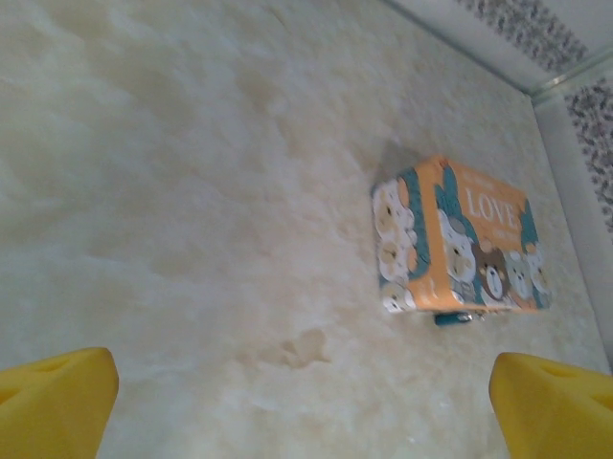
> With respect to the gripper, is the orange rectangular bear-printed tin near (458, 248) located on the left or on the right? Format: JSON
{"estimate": "right"}
